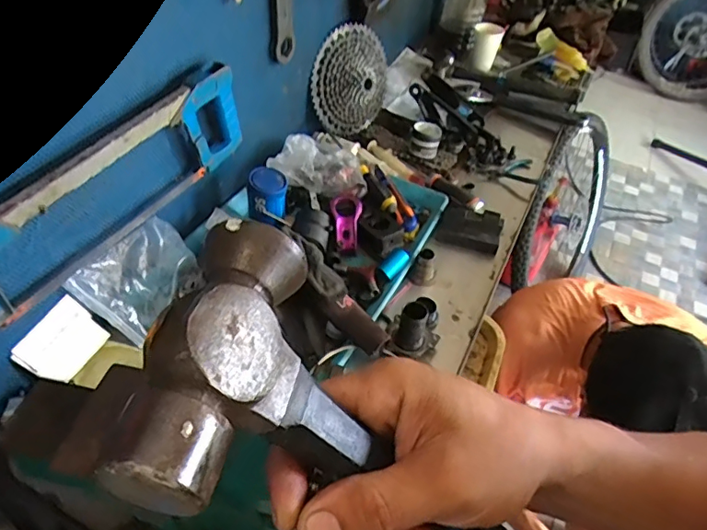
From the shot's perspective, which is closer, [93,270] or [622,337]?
[93,270]

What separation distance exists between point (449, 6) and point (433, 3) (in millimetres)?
48

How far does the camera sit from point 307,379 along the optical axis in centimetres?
20.6

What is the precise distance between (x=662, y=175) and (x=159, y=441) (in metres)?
2.844

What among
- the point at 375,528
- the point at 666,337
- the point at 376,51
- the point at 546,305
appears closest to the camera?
the point at 375,528

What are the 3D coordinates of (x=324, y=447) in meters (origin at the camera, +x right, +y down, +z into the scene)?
(-0.011, 0.071, 0.204)

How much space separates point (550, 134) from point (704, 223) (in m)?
1.604

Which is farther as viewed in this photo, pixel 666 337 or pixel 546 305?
pixel 546 305

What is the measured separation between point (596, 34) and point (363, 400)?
1446mm

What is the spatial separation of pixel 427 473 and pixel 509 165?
0.883 meters

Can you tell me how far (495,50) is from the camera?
124.3 centimetres

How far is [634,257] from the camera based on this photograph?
2.076 metres

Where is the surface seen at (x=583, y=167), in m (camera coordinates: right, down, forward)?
(1.003, -0.428, 2.309)

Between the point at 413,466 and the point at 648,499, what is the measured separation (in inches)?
6.65

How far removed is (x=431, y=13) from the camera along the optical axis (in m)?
1.305

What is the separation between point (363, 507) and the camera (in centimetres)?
20.1

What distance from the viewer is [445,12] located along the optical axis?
131.7 centimetres

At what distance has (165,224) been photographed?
0.648m

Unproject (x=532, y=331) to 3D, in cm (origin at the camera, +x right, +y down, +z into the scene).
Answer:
(28.7, 10.7, 84.5)

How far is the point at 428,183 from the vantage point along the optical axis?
2.941 ft

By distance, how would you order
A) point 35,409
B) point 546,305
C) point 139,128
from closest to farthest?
point 35,409 < point 139,128 < point 546,305

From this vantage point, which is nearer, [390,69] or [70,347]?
[70,347]

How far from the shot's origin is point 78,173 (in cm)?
49.1
